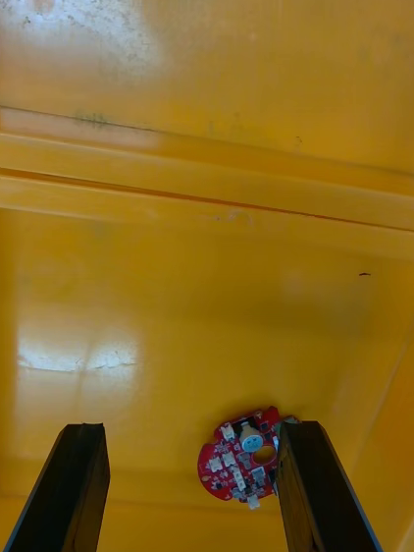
pixel <320, 195> distance from viewpoint - 0.170 m.
more remote of pixel <25, 468> and pixel <91, 332> - Pixel <25, 468>.
the circuit board at <243, 464> depth estimate - 0.309 m.
distance from camera to pixel <124, 359> - 0.279 m.
pixel <24, 60> distance from viewpoint - 0.194 m.
more distant: pixel <248, 226> or pixel <405, 271> - Pixel <405, 271>.
spatial distance pixel <405, 271> to the circuit board at <243, 464> - 0.188 m.
